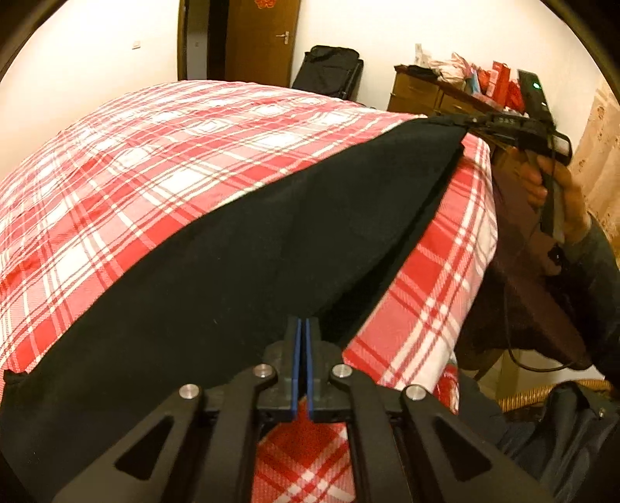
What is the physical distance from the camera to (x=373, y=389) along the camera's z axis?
6.6 cm

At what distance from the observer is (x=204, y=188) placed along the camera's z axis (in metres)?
0.236

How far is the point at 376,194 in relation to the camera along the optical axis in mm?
220

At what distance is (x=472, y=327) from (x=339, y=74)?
2.204 m

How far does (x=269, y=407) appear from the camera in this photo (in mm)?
64

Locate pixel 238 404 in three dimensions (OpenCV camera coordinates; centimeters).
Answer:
(-1.9, 4.2, 6.1)

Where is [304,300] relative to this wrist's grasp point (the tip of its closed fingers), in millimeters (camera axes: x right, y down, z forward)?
(1, -10, 29)

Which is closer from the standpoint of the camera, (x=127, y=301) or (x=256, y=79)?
(x=127, y=301)

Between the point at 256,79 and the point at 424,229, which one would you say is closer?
the point at 424,229

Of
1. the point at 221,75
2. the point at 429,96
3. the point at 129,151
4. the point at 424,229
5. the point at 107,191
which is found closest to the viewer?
the point at 424,229

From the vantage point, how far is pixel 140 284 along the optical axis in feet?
0.485

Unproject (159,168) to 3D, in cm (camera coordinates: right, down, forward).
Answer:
(-19.9, -13.3, 26.6)

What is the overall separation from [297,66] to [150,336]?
8.838 feet

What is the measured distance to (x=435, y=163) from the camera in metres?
0.241

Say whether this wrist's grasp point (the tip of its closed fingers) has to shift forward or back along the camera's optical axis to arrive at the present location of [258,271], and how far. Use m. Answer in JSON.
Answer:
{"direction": "forward", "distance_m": 0.037}

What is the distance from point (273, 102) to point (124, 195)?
1.527ft

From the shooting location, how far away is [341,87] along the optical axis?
1.617 metres

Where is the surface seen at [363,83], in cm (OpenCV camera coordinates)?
(55.0, -163.1, 163.7)

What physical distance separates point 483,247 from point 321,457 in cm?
24.8

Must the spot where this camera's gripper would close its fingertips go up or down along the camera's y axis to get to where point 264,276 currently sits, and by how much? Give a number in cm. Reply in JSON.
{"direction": "up", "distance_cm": 2.6}

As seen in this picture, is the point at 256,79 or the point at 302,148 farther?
the point at 256,79

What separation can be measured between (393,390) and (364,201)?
0.180 meters

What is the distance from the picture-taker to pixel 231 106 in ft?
1.564

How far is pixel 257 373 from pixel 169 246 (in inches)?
5.58

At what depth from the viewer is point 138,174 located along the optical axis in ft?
0.845

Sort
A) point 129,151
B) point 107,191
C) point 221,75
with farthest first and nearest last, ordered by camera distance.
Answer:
1. point 221,75
2. point 129,151
3. point 107,191

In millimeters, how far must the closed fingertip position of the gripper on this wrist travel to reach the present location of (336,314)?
39
